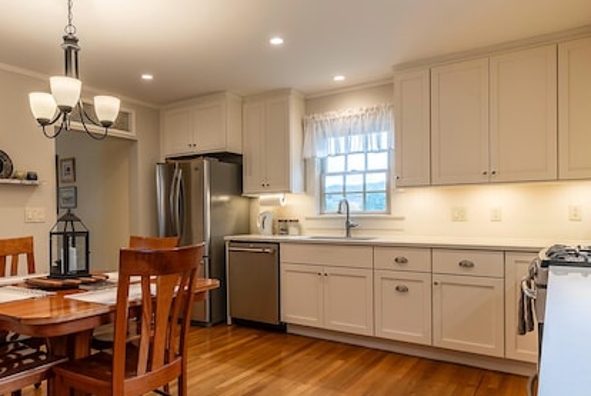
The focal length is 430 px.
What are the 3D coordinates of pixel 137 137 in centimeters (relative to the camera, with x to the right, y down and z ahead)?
(-172, -65, 453)

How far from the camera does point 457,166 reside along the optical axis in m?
3.49

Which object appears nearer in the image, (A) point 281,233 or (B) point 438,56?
(B) point 438,56

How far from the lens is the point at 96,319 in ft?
5.21

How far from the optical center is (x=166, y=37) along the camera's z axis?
2.98 metres

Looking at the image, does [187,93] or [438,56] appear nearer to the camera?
[438,56]

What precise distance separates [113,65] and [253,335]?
262 cm

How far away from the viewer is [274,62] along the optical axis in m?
3.55

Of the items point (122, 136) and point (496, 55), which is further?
point (122, 136)

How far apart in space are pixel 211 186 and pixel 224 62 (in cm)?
121

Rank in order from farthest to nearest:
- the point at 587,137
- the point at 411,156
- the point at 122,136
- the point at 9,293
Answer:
the point at 122,136 > the point at 411,156 > the point at 587,137 > the point at 9,293

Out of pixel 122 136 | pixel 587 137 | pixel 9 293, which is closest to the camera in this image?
pixel 9 293

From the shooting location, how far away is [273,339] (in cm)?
372

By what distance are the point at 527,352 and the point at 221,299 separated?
264 centimetres

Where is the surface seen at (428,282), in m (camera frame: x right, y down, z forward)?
(0.97, 0.63, 3.22)

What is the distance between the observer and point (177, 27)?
9.31ft

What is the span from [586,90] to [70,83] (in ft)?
10.6

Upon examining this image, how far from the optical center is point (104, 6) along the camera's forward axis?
2509 mm

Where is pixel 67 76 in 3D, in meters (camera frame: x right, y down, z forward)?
(-1.20, -0.64, 2.18)

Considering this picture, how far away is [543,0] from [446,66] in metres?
0.88

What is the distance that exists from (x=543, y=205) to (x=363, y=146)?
5.03ft

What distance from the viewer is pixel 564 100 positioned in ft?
10.4

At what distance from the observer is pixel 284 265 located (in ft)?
12.7
